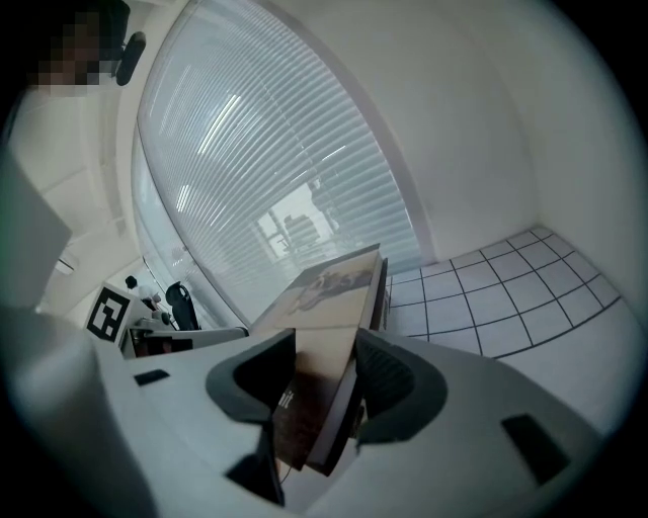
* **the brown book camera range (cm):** 9.7
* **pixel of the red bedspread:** no red bedspread visible
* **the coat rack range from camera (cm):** not in frame
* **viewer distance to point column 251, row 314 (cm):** 83.8
